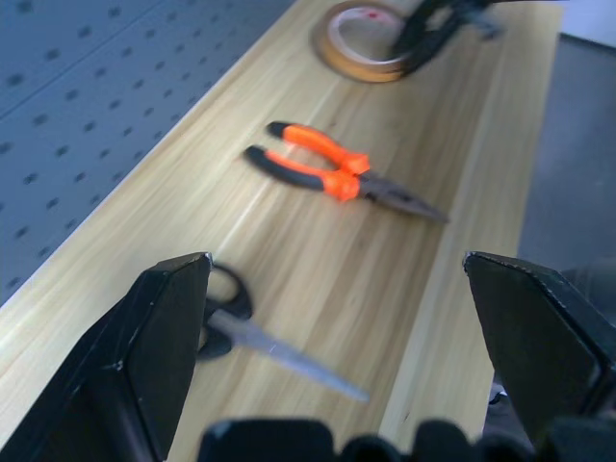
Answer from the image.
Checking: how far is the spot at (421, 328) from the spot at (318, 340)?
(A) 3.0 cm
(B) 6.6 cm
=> B
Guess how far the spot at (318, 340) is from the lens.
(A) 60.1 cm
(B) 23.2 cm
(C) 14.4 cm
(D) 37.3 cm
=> B
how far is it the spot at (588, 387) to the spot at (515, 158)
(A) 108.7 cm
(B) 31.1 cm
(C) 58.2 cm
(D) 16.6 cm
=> B
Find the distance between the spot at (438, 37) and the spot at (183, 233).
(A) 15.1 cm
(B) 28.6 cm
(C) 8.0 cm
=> B
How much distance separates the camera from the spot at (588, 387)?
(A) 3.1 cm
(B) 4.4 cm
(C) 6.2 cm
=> C
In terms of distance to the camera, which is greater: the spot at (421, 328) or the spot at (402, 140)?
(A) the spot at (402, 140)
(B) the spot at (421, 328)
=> A
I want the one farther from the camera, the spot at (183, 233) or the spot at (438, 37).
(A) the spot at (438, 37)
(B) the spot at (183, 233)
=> A
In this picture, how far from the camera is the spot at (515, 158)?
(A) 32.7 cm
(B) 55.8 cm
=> A
